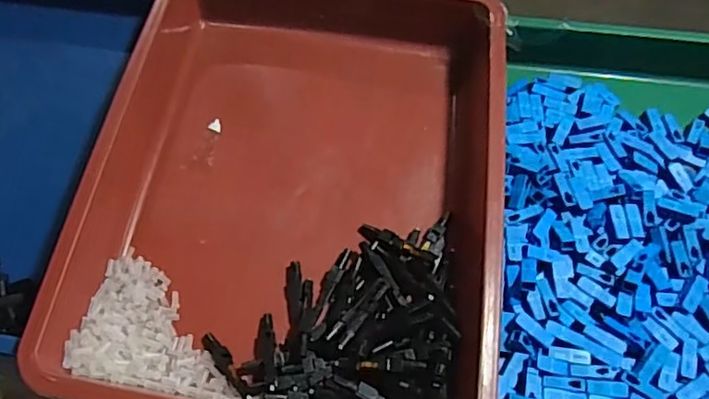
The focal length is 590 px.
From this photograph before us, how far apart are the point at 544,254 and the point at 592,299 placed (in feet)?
0.132

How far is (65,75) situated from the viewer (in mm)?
524

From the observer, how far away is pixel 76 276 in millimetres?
351

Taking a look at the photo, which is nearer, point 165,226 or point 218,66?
point 165,226

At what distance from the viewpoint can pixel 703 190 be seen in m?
0.434

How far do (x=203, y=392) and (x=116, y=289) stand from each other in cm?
9.1

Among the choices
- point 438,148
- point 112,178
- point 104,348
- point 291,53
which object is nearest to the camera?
point 104,348

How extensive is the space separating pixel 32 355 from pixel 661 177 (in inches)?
16.85

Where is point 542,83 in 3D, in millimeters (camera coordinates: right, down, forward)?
(145, -91, 486)

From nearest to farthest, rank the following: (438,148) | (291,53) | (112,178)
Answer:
(112,178)
(438,148)
(291,53)

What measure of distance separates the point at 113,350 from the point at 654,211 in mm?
365

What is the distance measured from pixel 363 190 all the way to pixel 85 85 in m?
0.282

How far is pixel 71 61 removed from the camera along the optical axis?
0.532 metres

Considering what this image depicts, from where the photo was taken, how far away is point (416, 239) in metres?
0.417

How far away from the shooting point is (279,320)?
38.3 cm

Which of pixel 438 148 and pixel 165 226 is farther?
pixel 438 148

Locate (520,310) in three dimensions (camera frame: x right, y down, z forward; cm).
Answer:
(10.2, 7.0, 38.0)

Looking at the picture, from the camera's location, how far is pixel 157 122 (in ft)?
1.430

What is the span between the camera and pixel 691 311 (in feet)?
1.270

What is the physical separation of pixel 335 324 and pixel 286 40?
0.264 m

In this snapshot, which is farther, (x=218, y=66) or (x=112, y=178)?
(x=218, y=66)

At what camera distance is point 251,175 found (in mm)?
441

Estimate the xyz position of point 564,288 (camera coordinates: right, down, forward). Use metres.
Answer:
(0.132, 0.057, 0.392)
